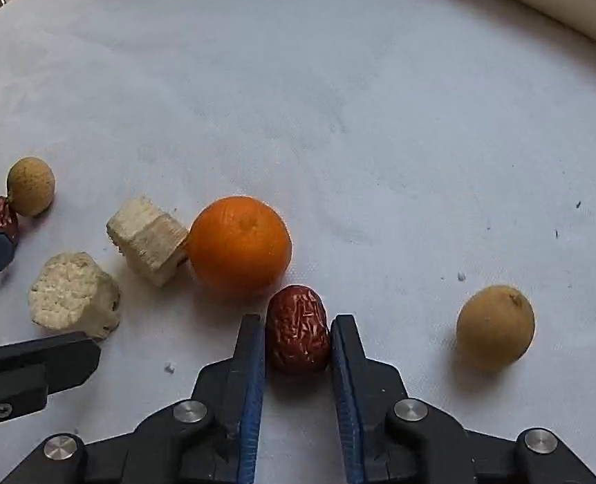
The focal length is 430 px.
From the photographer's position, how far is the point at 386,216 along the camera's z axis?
14.9 cm

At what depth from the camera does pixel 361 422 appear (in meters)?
0.078

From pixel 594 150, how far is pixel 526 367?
0.349 feet

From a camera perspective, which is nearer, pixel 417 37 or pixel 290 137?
pixel 290 137

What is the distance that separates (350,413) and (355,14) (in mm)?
208

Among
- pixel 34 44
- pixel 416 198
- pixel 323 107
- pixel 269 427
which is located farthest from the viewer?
pixel 34 44

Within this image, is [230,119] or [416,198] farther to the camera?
[230,119]

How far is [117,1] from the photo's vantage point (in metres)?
0.257

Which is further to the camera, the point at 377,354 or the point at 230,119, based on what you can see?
the point at 230,119

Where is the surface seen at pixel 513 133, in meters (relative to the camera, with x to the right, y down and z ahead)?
(0.092, -0.045, 0.162)

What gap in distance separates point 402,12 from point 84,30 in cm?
21.0

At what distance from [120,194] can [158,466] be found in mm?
127

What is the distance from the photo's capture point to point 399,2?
21.7 cm

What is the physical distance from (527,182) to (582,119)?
57 millimetres

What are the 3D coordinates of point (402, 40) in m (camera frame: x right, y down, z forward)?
(0.054, -0.103, 0.197)

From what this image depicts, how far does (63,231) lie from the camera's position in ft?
0.522

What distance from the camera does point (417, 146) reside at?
0.534 feet

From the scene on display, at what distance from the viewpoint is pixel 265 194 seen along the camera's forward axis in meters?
0.158

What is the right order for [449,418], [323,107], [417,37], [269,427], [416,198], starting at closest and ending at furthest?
1. [449,418]
2. [269,427]
3. [416,198]
4. [323,107]
5. [417,37]

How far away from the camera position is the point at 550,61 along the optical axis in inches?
7.22

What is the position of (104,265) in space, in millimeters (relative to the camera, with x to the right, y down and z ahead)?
(-73, 9, 149)

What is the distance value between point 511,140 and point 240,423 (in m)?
0.152

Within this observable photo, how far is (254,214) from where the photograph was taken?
12.6cm
